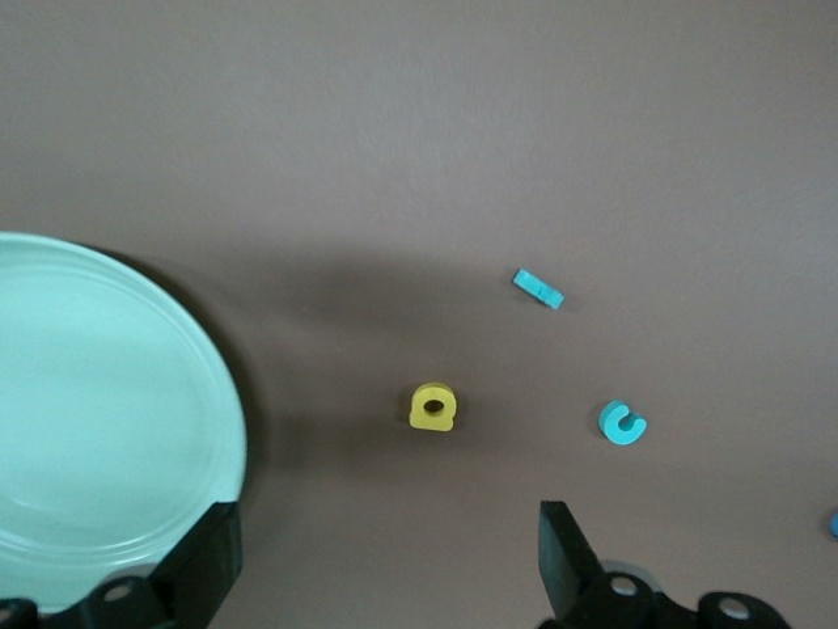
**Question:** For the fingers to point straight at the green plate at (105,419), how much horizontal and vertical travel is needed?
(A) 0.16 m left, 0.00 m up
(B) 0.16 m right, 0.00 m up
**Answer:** (A) 0.16 m left, 0.00 m up

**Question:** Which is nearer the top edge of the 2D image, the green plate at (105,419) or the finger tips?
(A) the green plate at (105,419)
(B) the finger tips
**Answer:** (A) the green plate at (105,419)

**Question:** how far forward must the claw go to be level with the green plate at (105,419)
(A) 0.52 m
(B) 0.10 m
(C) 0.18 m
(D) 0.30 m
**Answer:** (B) 0.10 m

